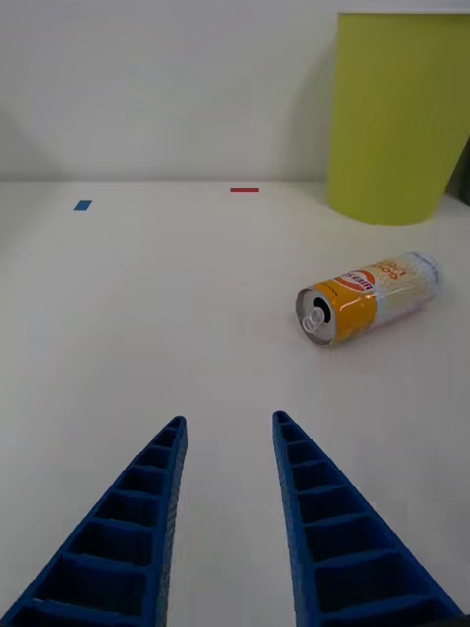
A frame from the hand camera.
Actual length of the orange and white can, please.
approximately 13.2 cm
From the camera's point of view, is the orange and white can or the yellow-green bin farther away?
the yellow-green bin
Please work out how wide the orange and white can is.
approximately 5.3 cm
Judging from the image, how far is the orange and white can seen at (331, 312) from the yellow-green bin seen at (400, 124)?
approximately 27.4 cm
